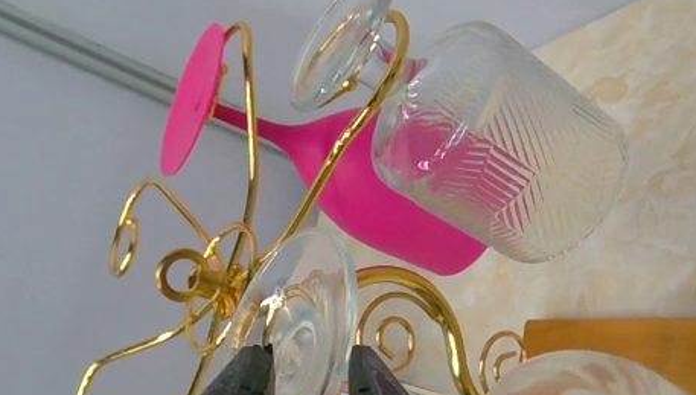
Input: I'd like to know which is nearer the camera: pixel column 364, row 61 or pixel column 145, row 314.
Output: pixel column 364, row 61
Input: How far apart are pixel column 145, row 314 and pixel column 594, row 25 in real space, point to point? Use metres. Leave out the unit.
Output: 0.611
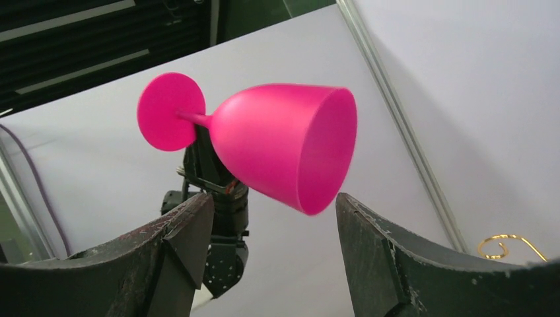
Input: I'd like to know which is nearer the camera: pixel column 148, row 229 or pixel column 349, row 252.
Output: pixel column 148, row 229
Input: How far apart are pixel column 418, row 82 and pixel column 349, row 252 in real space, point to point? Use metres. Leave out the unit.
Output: 0.809
